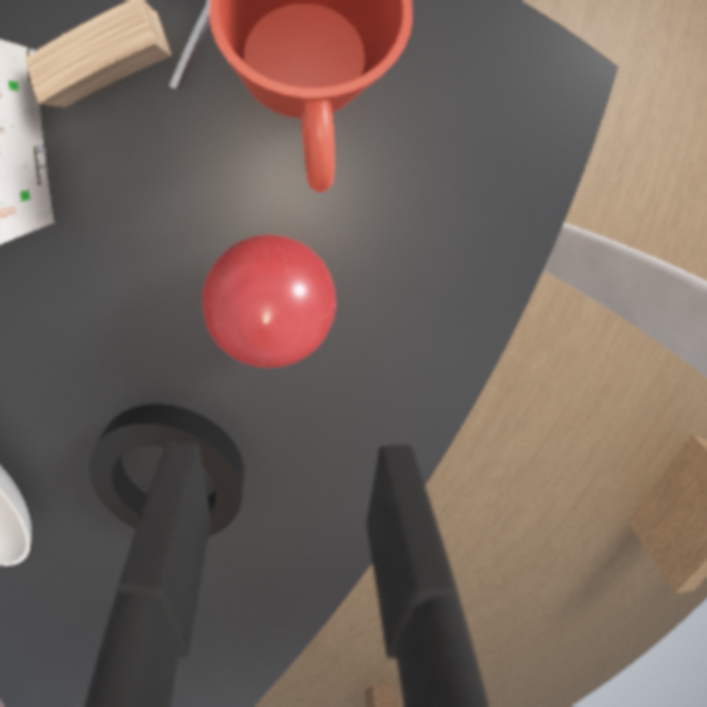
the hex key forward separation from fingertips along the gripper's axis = 17 cm.
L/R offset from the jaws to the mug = Right: 1 cm.
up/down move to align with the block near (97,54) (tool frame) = Up: 13 cm.
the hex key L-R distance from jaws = Left: 5 cm.
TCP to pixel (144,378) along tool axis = 17 cm.
